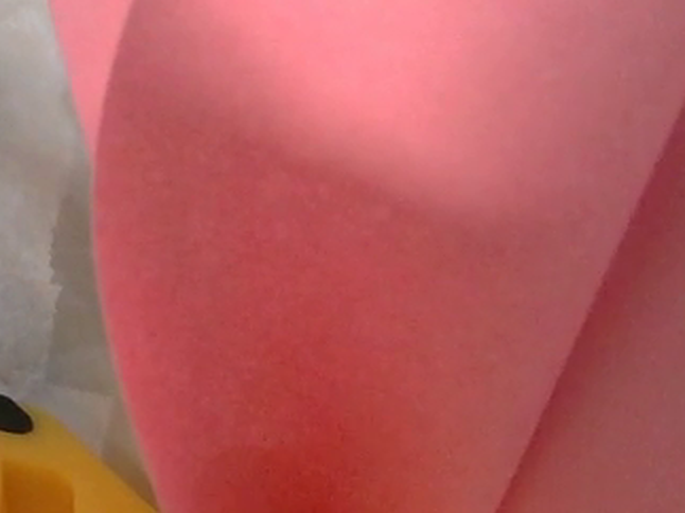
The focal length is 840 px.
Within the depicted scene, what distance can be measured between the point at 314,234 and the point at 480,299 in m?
0.015

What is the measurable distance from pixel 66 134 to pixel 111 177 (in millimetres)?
37

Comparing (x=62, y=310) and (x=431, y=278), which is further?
(x=62, y=310)

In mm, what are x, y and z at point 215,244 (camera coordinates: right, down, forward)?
(-11, -1, 70)

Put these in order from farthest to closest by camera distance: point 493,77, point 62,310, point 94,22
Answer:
1. point 62,310
2. point 94,22
3. point 493,77

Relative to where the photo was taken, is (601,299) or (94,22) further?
(94,22)

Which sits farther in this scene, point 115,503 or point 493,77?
point 115,503

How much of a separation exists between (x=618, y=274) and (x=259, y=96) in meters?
0.031

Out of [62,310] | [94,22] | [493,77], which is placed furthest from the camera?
[62,310]

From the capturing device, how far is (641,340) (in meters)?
0.065

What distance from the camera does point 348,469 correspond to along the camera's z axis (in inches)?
3.08

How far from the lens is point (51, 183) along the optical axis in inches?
4.21

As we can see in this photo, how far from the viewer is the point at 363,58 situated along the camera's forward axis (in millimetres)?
65

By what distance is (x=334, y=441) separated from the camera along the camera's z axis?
0.077m

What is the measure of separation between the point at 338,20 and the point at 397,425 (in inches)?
1.40

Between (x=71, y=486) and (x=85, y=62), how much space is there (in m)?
0.054

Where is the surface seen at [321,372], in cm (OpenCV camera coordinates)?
(-0.2, 1.0, 7.5)

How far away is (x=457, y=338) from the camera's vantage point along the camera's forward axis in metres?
0.072

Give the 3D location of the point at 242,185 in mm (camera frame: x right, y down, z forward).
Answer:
(-8, -6, 69)

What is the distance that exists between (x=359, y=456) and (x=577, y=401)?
0.021 metres

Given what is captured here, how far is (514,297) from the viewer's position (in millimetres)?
69

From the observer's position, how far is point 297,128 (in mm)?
67

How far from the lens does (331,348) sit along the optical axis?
2.91 inches
